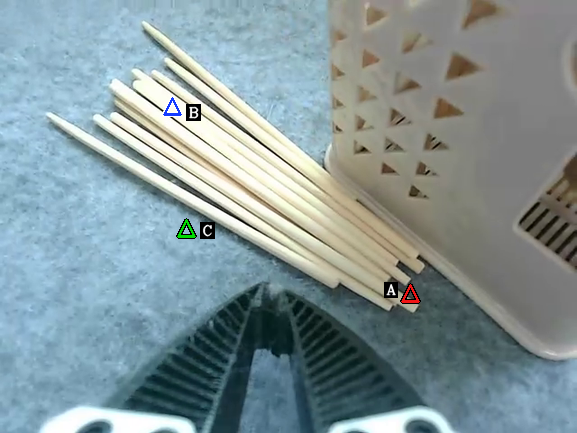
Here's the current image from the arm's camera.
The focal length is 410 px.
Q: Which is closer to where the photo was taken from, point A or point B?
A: Point A.
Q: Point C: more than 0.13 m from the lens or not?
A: Yes.
